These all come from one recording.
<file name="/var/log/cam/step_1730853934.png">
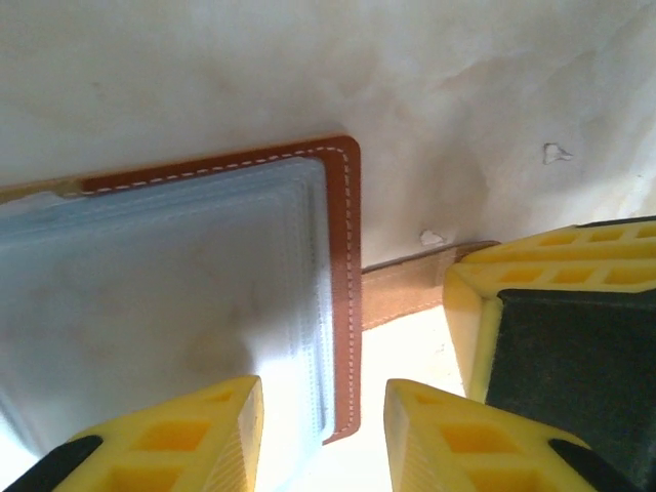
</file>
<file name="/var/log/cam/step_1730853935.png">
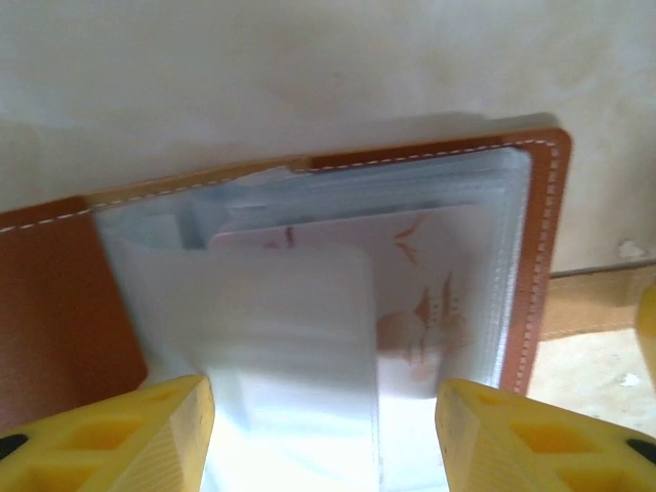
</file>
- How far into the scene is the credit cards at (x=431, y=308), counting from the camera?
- 0.094 m
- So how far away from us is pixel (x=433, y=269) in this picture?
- 0.090 m
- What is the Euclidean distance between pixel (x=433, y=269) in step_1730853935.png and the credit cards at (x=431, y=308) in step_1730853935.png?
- 0.010 m
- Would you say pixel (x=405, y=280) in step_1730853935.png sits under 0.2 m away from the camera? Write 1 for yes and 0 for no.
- 1
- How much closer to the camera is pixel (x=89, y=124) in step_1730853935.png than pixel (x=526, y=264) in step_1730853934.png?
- 0.031 m
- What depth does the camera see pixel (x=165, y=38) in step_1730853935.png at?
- 0.071 m
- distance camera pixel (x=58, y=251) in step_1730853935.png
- 0.082 m
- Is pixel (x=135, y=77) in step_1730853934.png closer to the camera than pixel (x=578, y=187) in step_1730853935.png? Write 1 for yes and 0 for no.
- 1
